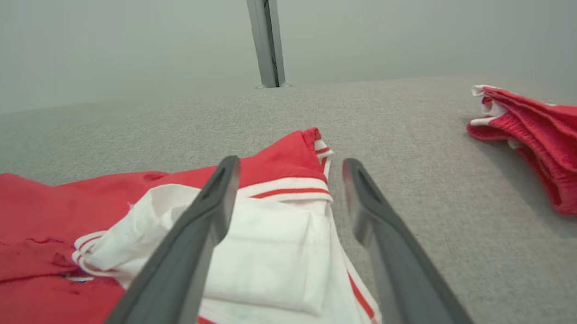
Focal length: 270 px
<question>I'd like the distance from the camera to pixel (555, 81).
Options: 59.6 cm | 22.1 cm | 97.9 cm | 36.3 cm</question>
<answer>59.6 cm</answer>
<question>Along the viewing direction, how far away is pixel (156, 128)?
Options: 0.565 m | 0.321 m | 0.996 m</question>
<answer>0.321 m</answer>
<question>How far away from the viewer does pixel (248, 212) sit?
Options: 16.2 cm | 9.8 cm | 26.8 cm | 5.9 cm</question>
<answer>16.2 cm</answer>
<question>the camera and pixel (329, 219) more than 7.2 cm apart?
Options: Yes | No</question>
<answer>Yes</answer>
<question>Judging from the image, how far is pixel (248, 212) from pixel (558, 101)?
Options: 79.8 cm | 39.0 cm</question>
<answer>39.0 cm</answer>
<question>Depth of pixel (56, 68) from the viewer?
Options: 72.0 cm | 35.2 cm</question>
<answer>72.0 cm</answer>
